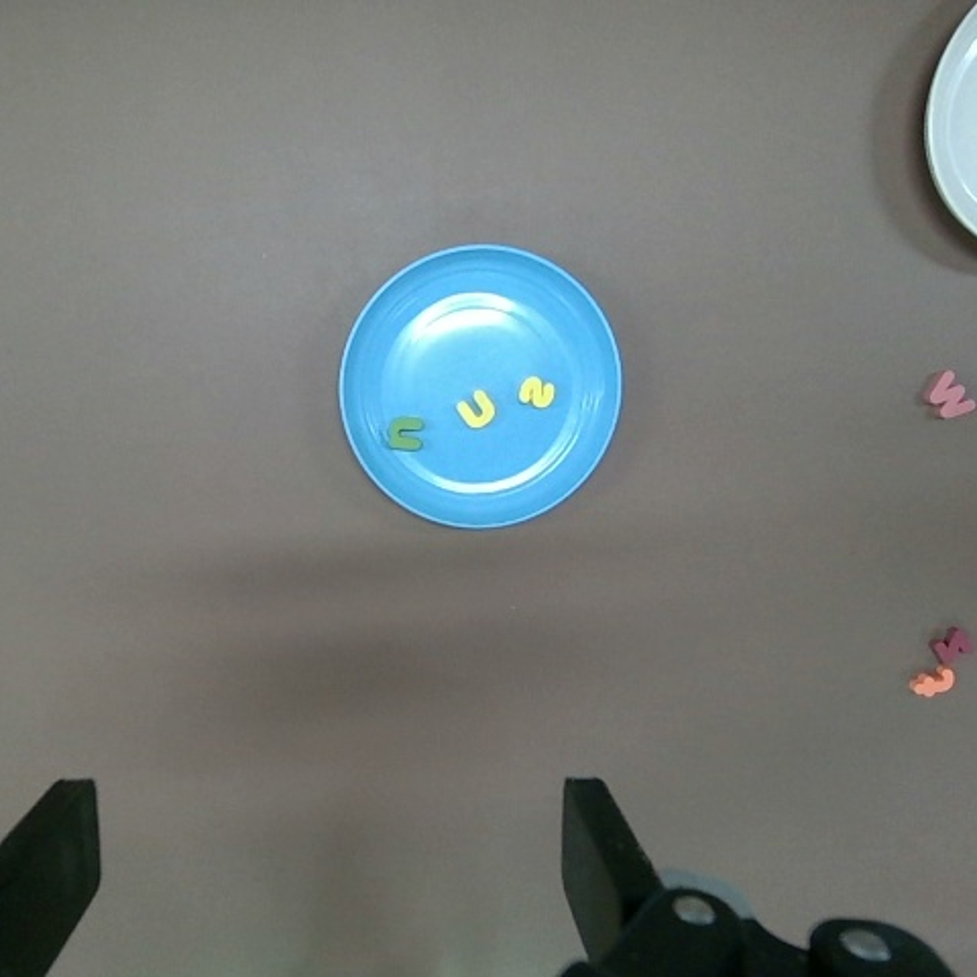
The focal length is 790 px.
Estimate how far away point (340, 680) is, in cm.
61.3
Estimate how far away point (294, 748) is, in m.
0.623
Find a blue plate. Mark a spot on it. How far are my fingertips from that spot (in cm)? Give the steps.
Where the fingertips would meet: pixel (333, 795), depth ≈ 16.4 cm
Blue plate: pixel (483, 361), depth ≈ 56.6 cm
Forward = object depth − fingertip depth = 56.6 − 16.4 = 40.2 cm
Right of the fingertips ≈ 8.2 cm
Down from the fingertips ≈ -16.0 cm
Distance = √(forward² + right² + down²) = √(40.2² + 8.2² + (-16.0)²) = 44.0 cm
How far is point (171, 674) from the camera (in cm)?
61.3
